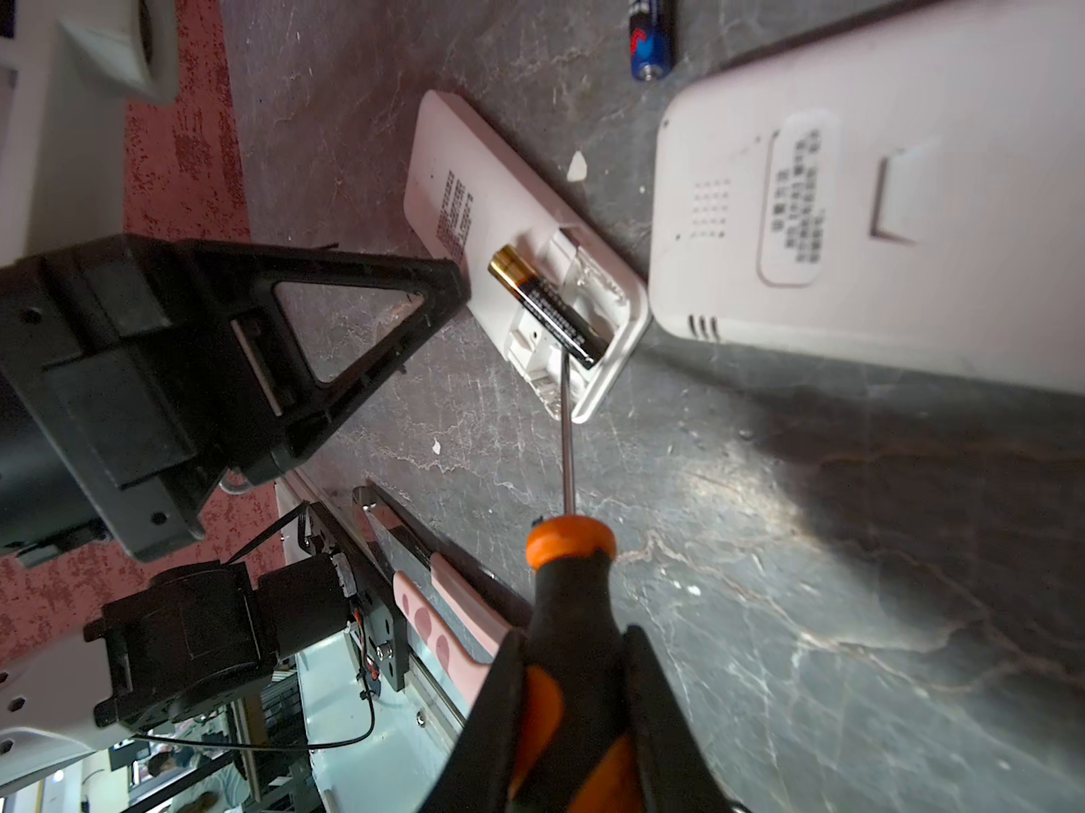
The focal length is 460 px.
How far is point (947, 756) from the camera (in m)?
0.097
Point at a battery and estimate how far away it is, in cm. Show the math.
Position in the image: (571, 331)
Opposite edges: (495, 254), (599, 360)
Size in the image = sqrt((599 - 495)^2 + (360 - 254)^2) = 148 px
True size ≈ 4.5 cm
Distance from the camera = focal length * true size / size in the image = 460 * 4.5 / 148 = 14.0 cm
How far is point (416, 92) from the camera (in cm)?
20.9
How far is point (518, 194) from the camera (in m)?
0.146
